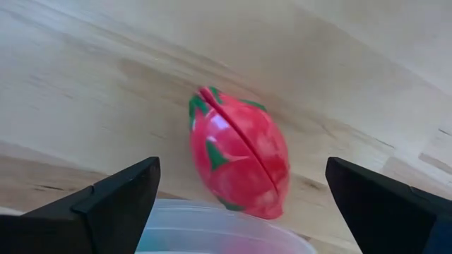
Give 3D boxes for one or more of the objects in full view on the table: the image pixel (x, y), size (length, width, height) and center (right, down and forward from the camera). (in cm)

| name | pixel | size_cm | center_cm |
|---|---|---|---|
| red toy dragon fruit | [239, 153] | [6.5, 5.1, 4.6] | [0.6, 1.3, 12.9] |

